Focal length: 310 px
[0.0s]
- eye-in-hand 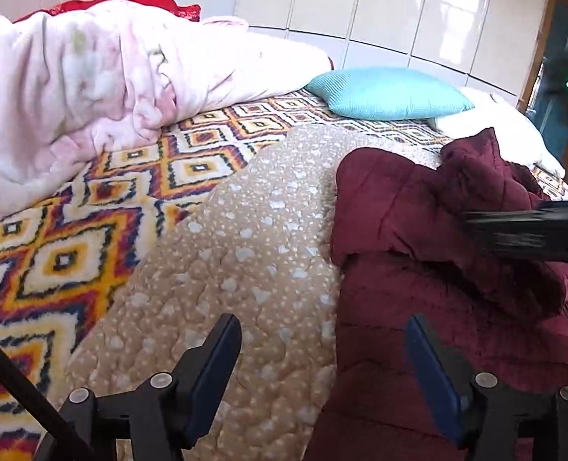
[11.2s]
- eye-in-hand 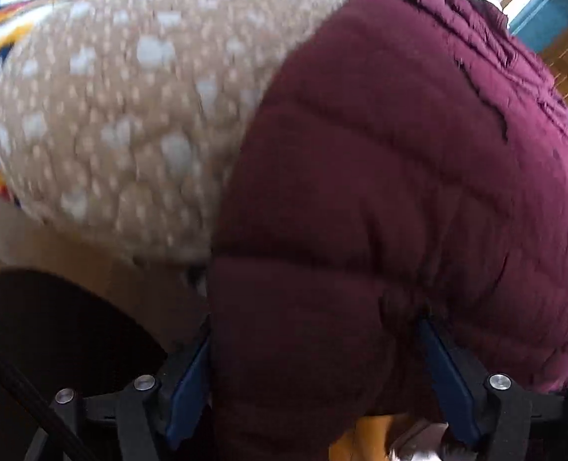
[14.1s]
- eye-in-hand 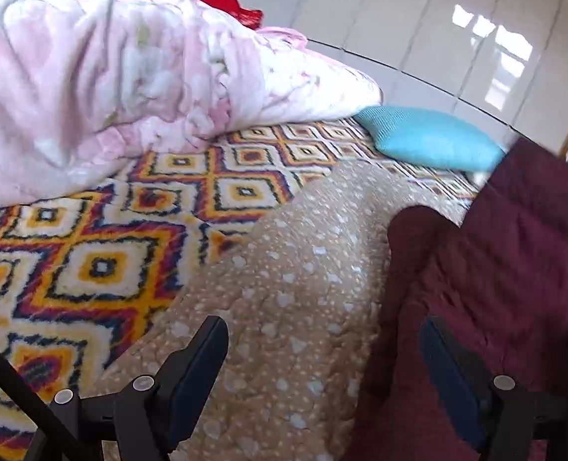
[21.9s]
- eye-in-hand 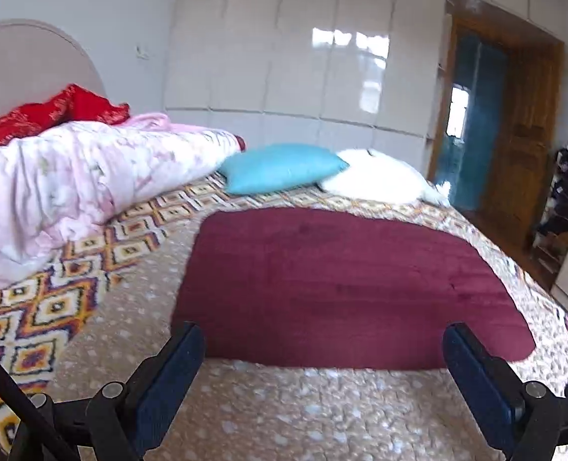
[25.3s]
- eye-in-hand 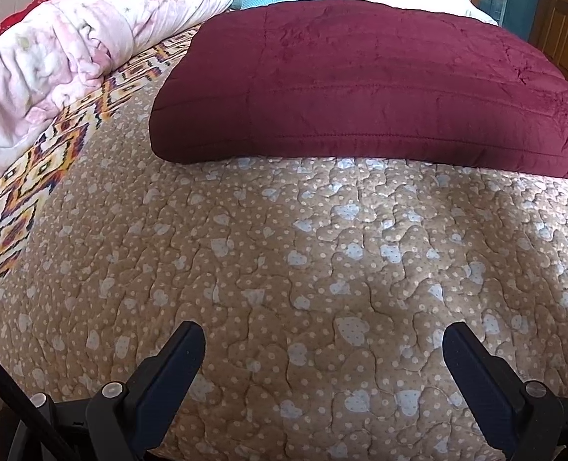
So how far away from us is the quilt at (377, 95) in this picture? around 8.5 inches
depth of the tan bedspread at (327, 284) around 7.2 inches
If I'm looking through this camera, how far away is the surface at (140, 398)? around 2.6 inches
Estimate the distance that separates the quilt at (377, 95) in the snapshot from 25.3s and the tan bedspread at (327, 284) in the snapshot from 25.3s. around 5.9 inches
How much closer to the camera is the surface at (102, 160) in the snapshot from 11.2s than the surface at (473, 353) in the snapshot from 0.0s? 3.6 inches
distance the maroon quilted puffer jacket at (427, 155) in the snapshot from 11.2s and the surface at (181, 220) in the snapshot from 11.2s around 3.8 inches
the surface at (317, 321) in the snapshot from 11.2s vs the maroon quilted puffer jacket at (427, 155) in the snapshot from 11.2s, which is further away the maroon quilted puffer jacket at (427, 155) in the snapshot from 11.2s
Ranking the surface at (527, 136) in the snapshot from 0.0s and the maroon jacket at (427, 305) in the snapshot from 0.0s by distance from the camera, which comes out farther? the surface at (527, 136) in the snapshot from 0.0s
